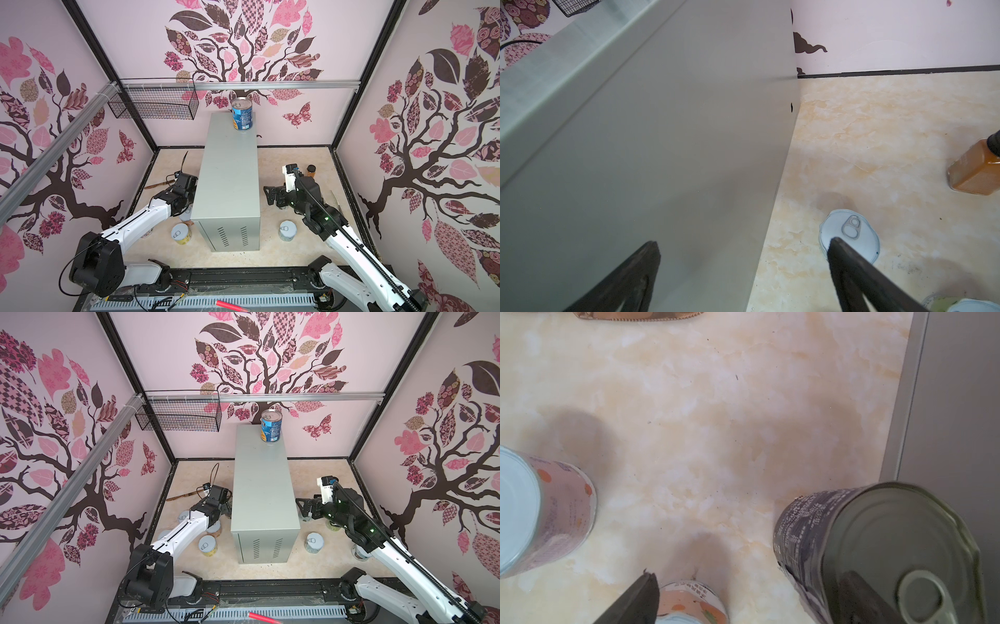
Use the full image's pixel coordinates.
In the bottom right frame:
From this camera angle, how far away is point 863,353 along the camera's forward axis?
241mm

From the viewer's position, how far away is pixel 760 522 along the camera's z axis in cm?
20.8

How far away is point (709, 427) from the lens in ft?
0.702

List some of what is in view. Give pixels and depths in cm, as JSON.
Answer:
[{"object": "dark-labelled tin", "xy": [863, 536], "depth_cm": 10.0}]

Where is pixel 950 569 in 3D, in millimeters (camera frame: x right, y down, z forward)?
(83, 39, 104)

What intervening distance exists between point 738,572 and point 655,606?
0.357 feet

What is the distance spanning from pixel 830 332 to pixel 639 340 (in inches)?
7.46

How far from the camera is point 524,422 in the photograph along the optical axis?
0.650 ft

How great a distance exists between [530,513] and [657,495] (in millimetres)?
81

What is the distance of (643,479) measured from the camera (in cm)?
20.2

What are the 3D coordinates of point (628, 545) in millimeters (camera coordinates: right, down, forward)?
(-97, 57, 195)

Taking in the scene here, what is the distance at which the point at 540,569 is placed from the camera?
0.611 feet

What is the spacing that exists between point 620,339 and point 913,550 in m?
0.264

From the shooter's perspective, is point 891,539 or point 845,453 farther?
point 845,453

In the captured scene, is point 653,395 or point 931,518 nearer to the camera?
point 931,518

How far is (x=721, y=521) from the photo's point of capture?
0.204 meters

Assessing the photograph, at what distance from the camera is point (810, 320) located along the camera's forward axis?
0.240 metres

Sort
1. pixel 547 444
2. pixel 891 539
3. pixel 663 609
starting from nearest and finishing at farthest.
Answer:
pixel 891 539
pixel 663 609
pixel 547 444
